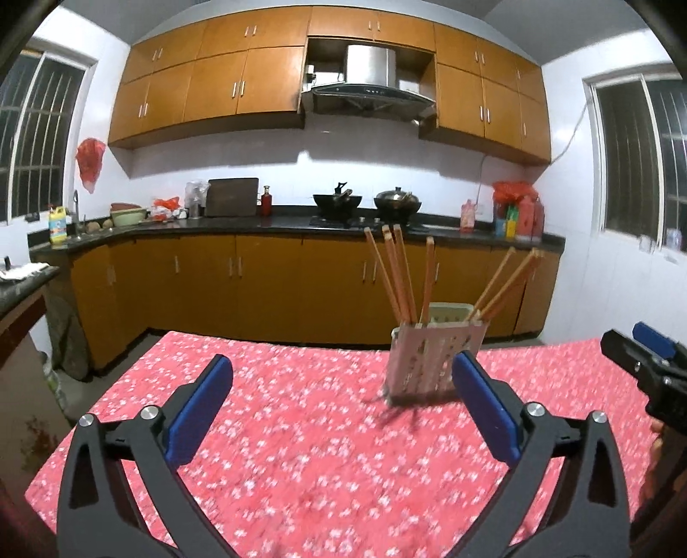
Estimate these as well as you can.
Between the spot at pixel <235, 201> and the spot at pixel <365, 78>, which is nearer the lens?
the spot at pixel <365, 78>
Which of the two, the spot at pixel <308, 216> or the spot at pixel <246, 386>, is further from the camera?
the spot at pixel <308, 216>
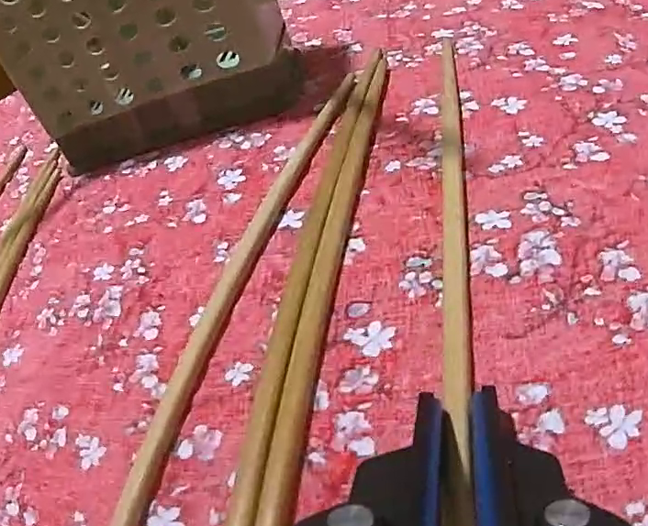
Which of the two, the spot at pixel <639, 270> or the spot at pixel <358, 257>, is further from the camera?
the spot at pixel <358, 257>
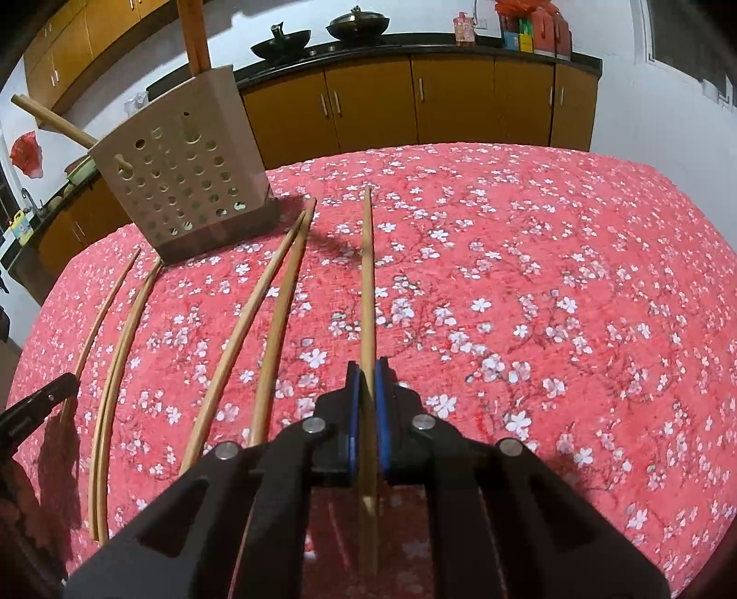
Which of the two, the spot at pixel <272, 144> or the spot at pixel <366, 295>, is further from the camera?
the spot at pixel <272, 144>
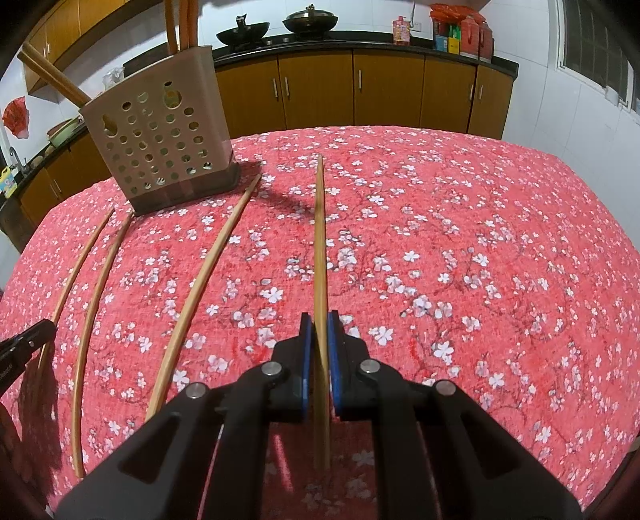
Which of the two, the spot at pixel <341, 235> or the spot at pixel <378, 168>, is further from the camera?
the spot at pixel <378, 168>
